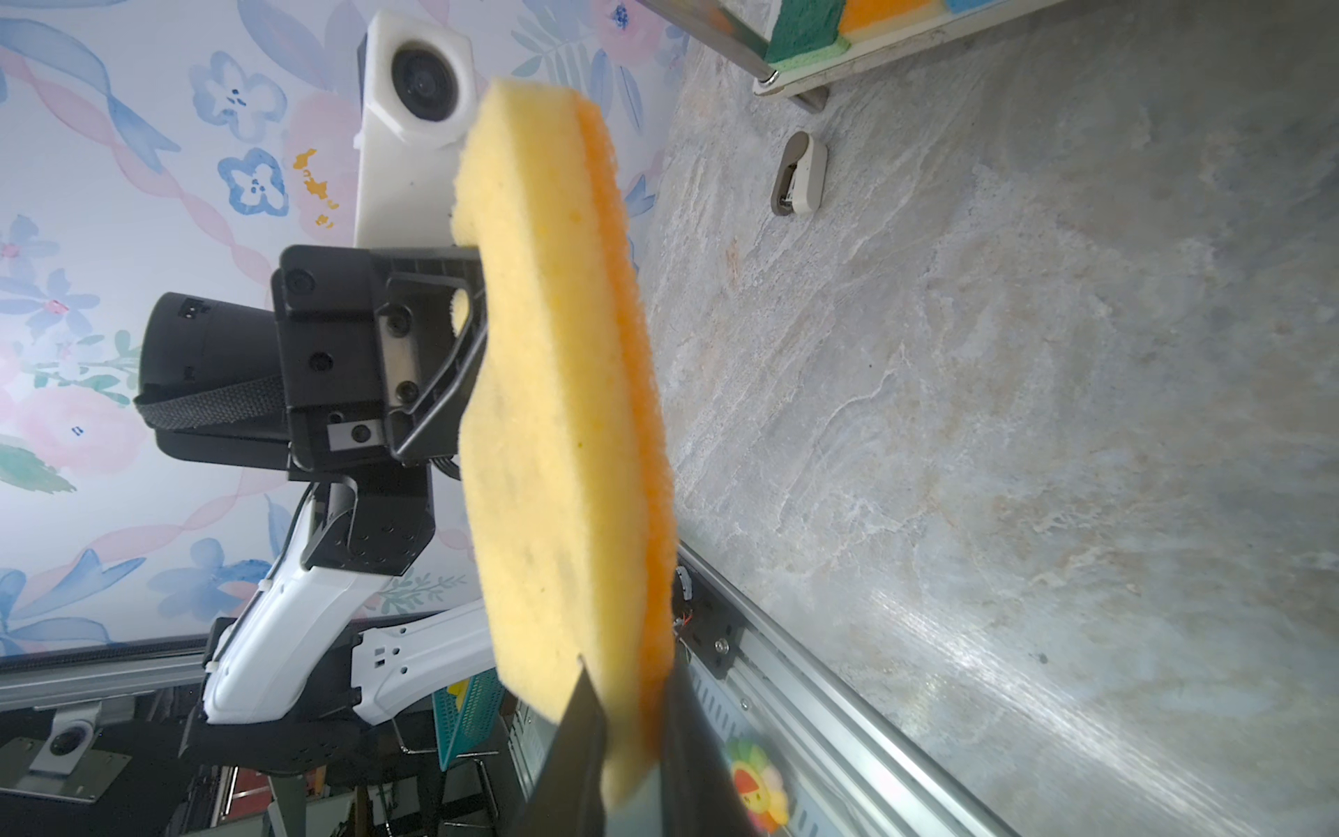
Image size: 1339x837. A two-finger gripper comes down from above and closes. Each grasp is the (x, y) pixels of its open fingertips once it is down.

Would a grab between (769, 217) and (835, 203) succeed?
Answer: Yes

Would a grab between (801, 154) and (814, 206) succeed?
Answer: No

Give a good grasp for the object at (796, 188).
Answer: [[774, 225], [834, 132]]

